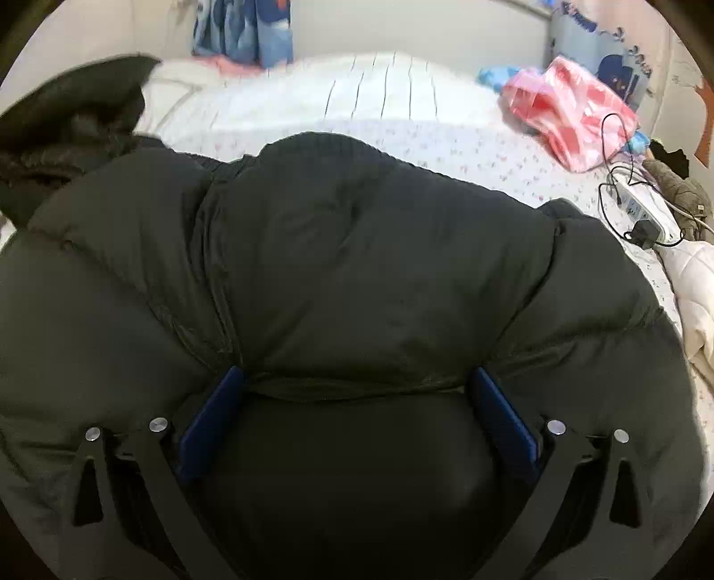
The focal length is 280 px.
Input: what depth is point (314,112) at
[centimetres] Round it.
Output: Approximately 38 cm
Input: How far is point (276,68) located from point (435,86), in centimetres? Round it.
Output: Approximately 46 cm
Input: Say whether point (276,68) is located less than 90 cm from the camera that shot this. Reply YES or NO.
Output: YES
